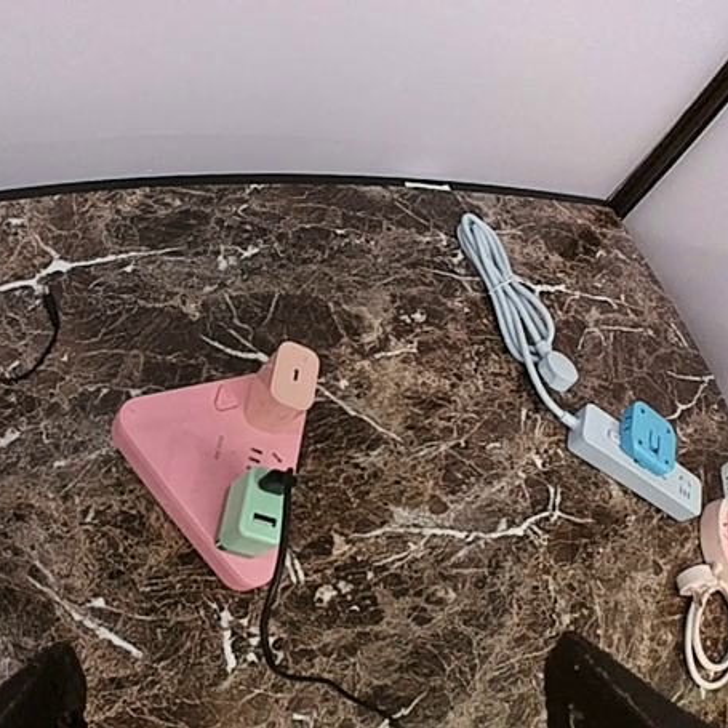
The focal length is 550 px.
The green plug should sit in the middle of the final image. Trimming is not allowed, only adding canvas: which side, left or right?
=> Left.
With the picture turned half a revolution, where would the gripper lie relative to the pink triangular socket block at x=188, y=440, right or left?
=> Left.
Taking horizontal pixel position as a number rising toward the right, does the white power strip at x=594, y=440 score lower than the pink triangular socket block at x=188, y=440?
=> No.
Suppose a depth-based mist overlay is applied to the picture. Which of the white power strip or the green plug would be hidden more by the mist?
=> The white power strip.
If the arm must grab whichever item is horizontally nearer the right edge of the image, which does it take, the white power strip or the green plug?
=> The white power strip.
